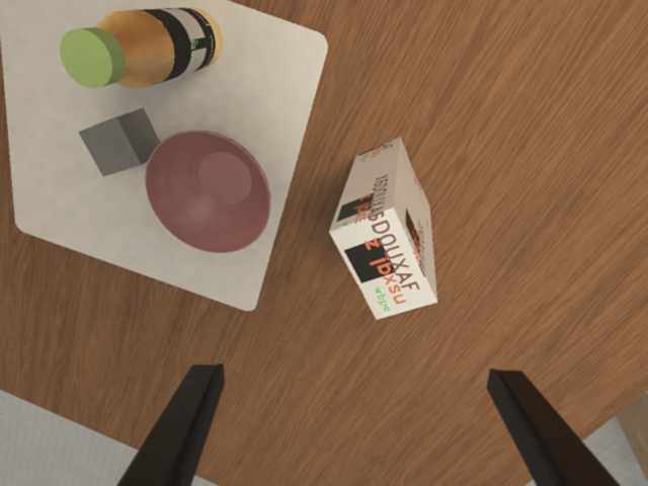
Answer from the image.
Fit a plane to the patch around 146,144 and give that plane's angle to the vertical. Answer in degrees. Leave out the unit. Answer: 0
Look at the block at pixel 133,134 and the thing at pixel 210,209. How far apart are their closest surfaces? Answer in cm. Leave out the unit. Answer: 1
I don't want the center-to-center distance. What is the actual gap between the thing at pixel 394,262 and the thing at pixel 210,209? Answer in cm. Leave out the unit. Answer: 7
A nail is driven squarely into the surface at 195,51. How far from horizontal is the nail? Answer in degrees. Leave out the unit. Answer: 0
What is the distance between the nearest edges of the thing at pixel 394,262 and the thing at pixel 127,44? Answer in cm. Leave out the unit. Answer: 14
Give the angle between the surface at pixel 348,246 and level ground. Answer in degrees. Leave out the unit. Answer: 0
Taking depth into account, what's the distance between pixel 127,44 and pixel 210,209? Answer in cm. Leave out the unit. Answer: 19
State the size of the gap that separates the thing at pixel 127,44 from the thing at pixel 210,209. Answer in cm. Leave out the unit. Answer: 4
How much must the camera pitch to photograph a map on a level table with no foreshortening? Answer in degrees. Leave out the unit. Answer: 30
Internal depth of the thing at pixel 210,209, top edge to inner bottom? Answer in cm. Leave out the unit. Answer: 4
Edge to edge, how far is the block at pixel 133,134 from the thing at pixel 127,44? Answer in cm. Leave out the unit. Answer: 6
